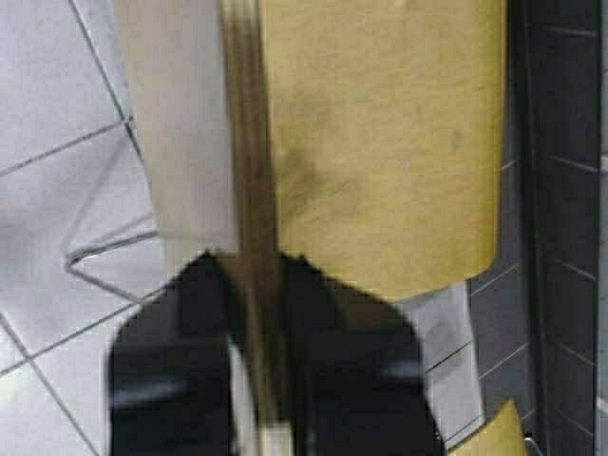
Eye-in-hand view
**Question:** What's the distance to the surface at (x=66, y=44) from the camera position? No need to be exact. Write numbers in words.
**Answer:** eighty centimetres

**Question:** Tell me how far into the scene the surface at (x=33, y=96) sits, measured from the camera. No need to be exact. Write numbers in words.
**Answer:** eighty centimetres

**Question:** Let me know the depth of the surface at (x=95, y=341). No need to be exact. Write numbers in words.
**Answer:** ninety-eight centimetres

**Question:** Between the surface at (x=348, y=141) and the surface at (x=81, y=222), what's closest to the camera?
**Answer:** the surface at (x=348, y=141)

**Question:** Less than 87 centimetres from the camera: is that where the surface at (x=408, y=63) is? Reply YES or NO.
**Answer:** YES

**Question:** I want to know how far the surface at (x=427, y=257) is from the camera. No need to be exact. Write numbers in words.
**Answer:** seventy centimetres

